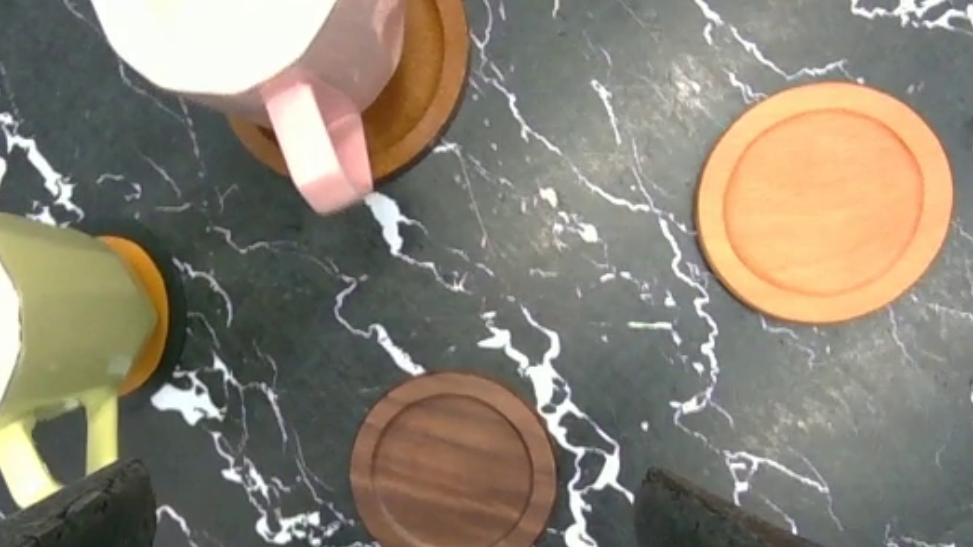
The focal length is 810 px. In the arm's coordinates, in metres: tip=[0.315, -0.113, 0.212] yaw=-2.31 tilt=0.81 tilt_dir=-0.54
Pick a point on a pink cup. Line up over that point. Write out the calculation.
Pink cup: pixel (246, 8)
Where the gripper would land: (487, 381)
Gap right in the image ≈ -0.059 m
Gap up in the image ≈ 0.115 m
Image right, in the arm's axes = (cos(yaw), sin(yaw)) = (cos(-2.31), sin(-2.31)) = (-0.674, -0.739)
Image up, in the arm's axes = (-sin(yaw), cos(yaw)) = (0.739, -0.674)
Move = gap right × image right + gap up × image up = -0.059 × (-0.674, -0.739) + 0.115 × (0.739, -0.674) = (0.125, -0.034) m
New position = tip + move = (0.315, -0.113) + (0.125, -0.034) = (0.440, -0.147) m
Distance to move = √(0.125² + (-0.034)²) = 0.130 m
Lined up before the move (within 0.02 m)? 0.130 ≥ 0.02, so no
